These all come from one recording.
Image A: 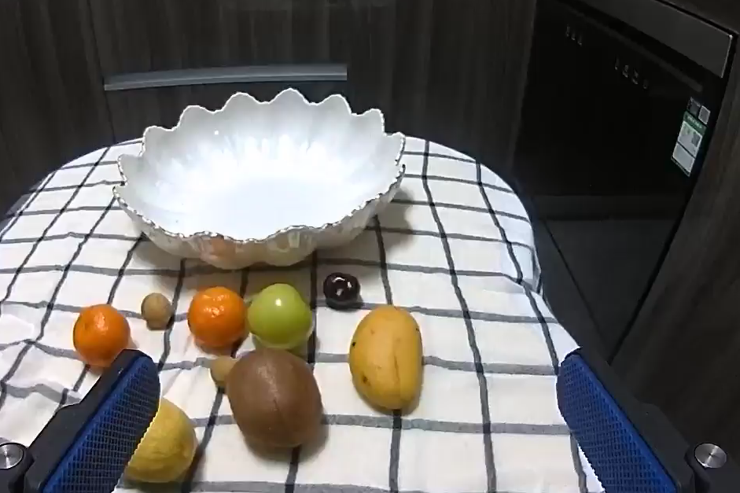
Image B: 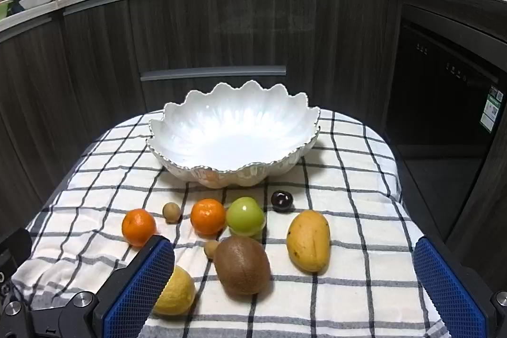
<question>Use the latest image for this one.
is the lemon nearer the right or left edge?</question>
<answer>left</answer>
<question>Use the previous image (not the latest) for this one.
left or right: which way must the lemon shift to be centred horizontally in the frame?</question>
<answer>right</answer>
